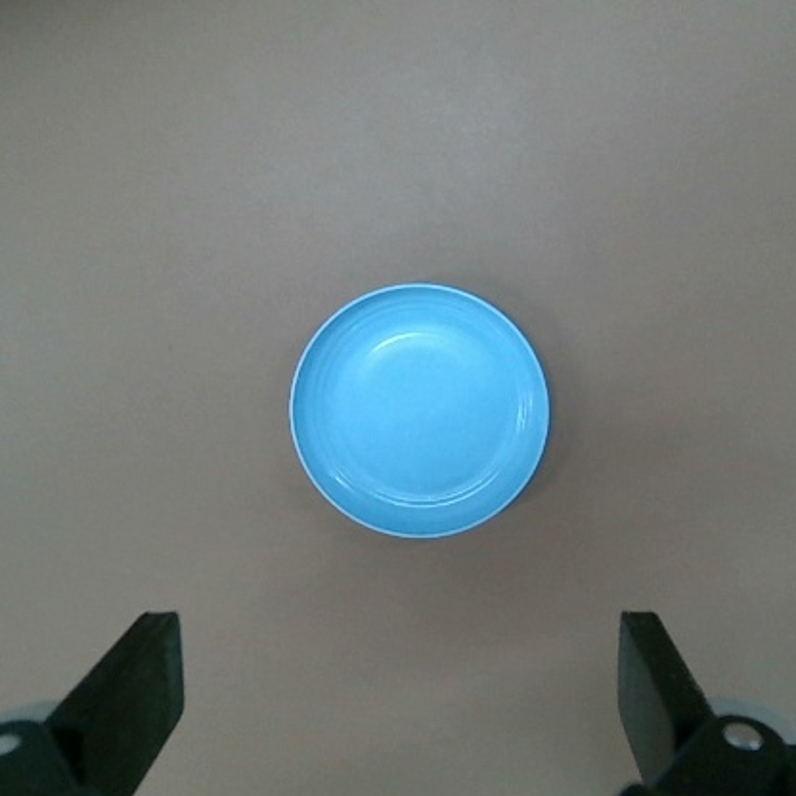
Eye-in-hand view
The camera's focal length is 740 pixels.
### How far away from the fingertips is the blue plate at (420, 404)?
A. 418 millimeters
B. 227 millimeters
A. 418 millimeters

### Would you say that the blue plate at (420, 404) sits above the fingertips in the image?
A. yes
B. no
A. yes

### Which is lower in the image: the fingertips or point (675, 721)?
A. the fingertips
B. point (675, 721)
B. point (675, 721)

